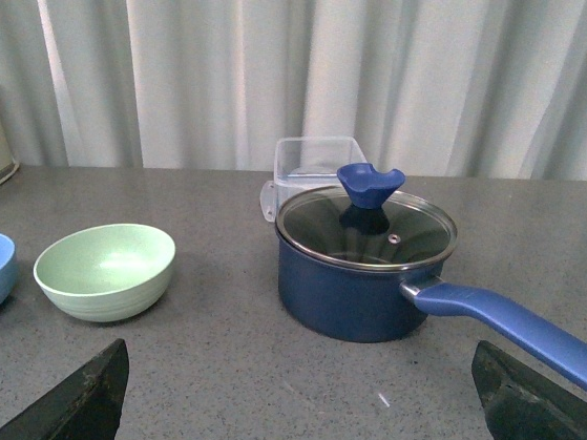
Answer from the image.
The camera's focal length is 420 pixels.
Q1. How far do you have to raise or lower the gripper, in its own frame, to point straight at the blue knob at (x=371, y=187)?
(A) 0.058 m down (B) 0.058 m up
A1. (A)

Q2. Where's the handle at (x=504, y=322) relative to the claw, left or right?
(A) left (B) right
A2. (B)

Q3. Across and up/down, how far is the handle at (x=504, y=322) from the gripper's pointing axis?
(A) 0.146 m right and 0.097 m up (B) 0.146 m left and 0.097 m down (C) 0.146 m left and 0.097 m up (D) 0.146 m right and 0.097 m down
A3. (D)

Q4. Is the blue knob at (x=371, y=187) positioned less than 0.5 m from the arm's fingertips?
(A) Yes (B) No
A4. (A)

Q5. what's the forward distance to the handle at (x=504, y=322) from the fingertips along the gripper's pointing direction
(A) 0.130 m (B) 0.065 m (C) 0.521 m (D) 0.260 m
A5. (A)

